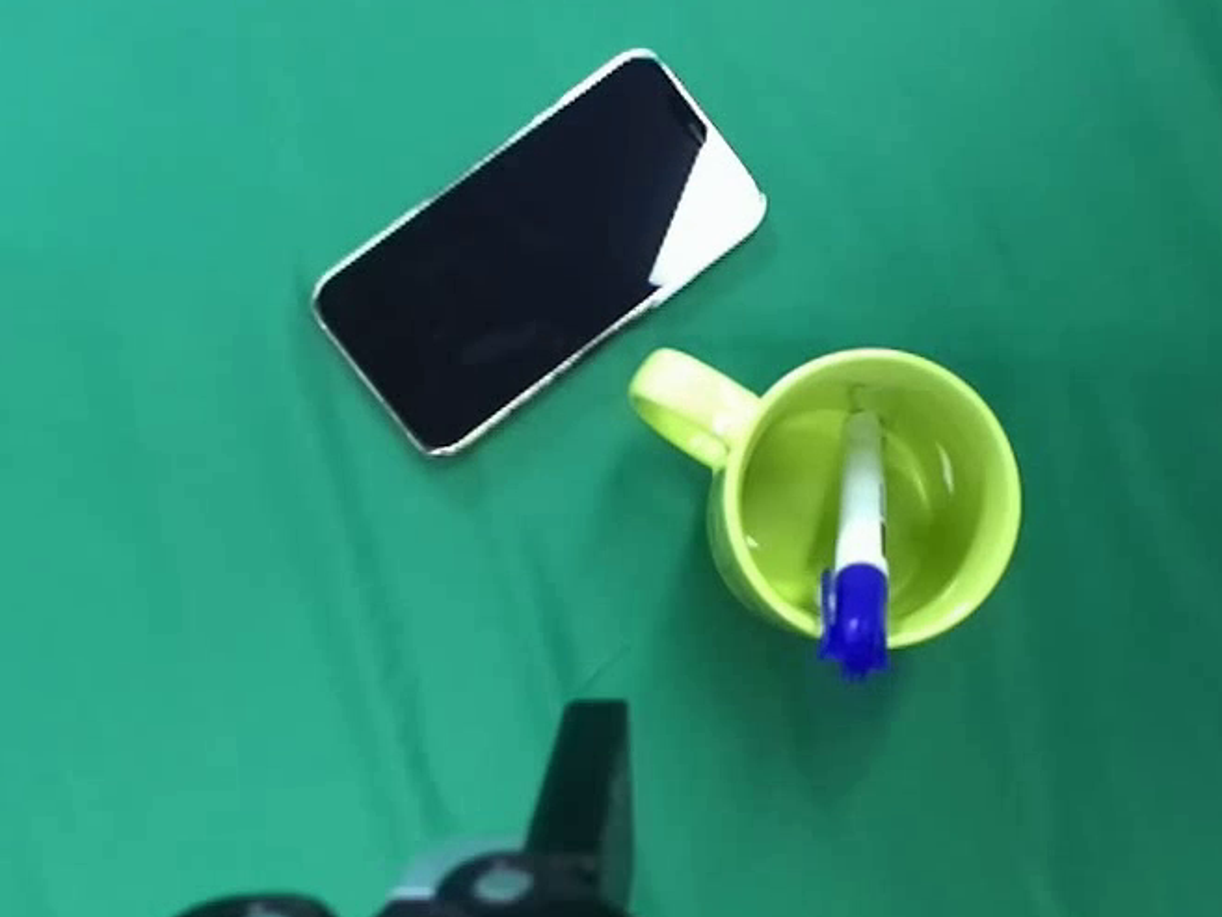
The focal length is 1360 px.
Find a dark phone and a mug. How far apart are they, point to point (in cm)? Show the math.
Dark phone: pixel (529, 253), depth ≈ 46.6 cm
Mug: pixel (984, 514), depth ≈ 40.9 cm
Offset in the image plane ≈ 17.2 cm
Depth offset = 46.6 - 40.9 = 5.7 cm
Straight-line distance = √(offset in the image plane² + depth offset²) = √(17.2² + 5.7²) = 18.1 cm
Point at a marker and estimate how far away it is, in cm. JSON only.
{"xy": [860, 523], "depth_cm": 40.5}
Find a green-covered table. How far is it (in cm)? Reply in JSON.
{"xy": [112, 663], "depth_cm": 45.7}
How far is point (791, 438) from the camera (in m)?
0.475
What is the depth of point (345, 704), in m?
0.464
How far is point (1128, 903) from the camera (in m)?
0.493
